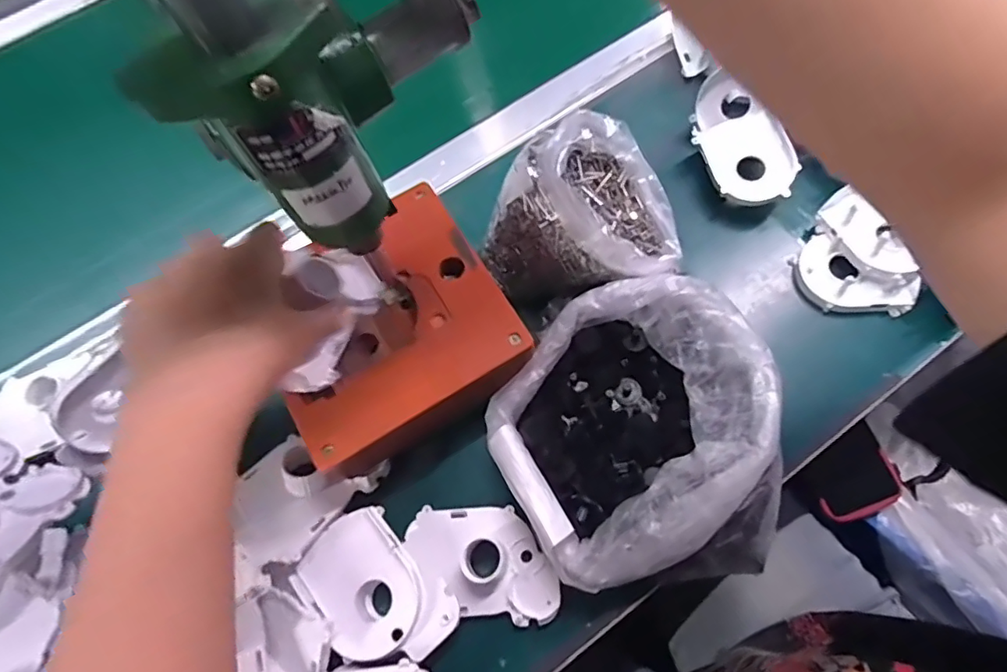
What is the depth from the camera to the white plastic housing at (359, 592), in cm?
34.5
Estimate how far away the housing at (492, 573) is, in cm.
35.3
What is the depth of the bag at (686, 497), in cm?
36.5
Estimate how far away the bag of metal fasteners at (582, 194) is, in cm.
39.8
